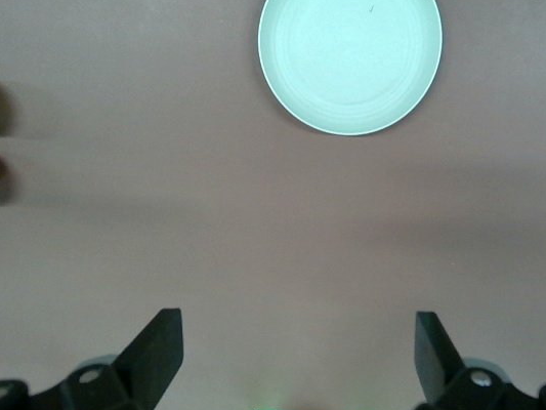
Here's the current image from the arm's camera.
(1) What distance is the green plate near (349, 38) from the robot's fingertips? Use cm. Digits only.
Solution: 41.2
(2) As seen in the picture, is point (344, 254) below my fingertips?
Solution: no
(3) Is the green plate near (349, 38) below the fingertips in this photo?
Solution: no
